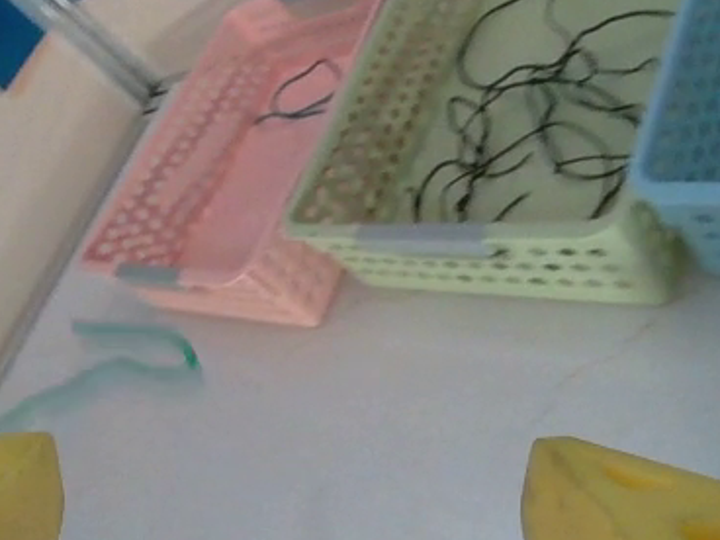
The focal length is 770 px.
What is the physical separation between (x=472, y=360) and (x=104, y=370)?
1.130 feet

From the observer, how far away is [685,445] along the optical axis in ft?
1.153

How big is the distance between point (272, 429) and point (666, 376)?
9.24 inches

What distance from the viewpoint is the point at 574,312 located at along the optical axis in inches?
16.38

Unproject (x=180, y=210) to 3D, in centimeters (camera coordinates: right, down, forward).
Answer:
(-15.5, -5.2, 65.5)

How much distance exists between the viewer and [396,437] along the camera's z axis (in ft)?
1.436

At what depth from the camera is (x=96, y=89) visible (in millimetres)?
925

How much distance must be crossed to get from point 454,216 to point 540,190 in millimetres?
56

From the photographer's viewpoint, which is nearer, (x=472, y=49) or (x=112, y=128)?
(x=472, y=49)

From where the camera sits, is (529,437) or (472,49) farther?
(472,49)

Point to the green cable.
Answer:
[188,355]

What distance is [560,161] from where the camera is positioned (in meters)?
0.470

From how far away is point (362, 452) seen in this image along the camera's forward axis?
1.459 ft

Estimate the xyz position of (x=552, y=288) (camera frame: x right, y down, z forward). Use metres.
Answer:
(0.098, 0.009, 0.411)

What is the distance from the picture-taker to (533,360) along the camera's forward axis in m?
0.414

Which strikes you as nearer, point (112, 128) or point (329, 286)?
point (329, 286)

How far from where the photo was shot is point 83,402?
24.84 inches

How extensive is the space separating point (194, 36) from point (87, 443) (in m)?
0.485
